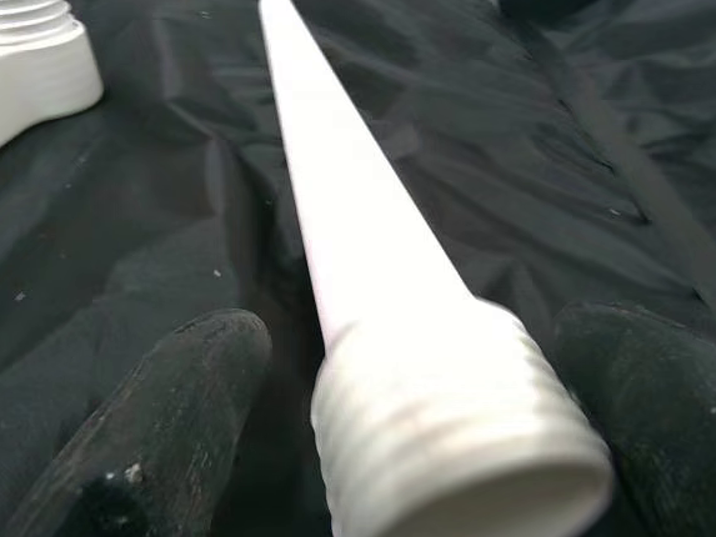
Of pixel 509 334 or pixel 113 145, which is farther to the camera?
pixel 113 145

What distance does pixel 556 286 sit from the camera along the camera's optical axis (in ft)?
0.482

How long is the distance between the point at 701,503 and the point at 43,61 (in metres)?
0.245

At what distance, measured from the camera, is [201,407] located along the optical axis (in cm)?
7.1

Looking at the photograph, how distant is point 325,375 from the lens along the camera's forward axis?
0.087 metres

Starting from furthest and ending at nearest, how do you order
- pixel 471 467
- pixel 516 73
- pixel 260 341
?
pixel 516 73
pixel 260 341
pixel 471 467

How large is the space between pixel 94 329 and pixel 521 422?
11.4 centimetres

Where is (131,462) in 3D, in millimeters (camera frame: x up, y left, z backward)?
(-22, 26, -58)

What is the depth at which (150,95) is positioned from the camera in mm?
225

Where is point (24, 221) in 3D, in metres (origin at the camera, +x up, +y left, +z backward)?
(0.015, 0.108, -0.165)

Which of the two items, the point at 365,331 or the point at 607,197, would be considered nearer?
the point at 365,331

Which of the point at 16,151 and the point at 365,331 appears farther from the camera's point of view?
the point at 16,151

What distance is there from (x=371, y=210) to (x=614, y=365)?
63 mm

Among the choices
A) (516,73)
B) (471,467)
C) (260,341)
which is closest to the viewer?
(471,467)

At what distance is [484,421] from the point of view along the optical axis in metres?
0.064

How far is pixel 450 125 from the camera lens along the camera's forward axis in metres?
0.219

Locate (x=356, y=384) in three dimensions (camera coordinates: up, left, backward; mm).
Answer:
(-17, 0, -75)

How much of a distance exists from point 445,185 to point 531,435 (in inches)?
5.06

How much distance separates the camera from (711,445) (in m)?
0.061

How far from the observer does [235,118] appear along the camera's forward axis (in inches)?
8.67

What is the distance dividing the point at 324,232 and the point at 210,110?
0.129m

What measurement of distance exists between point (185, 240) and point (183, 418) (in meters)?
0.101

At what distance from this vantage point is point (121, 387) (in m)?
0.073
